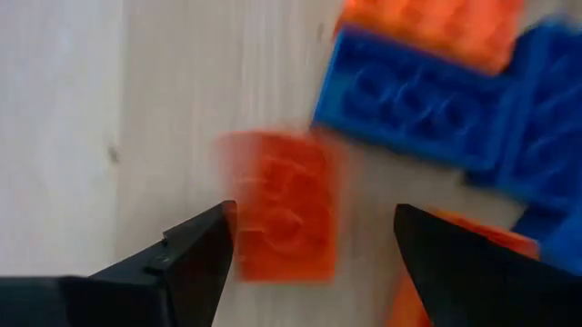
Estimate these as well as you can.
**Is this statement true or false: the blue block at (414, 108) is not to the left of the orange block at (284, 208)?**
true

**After rotating the image 360 degrees, does the orange block at (284, 208) appear to the left of the blue block at (414, 108)?**
yes

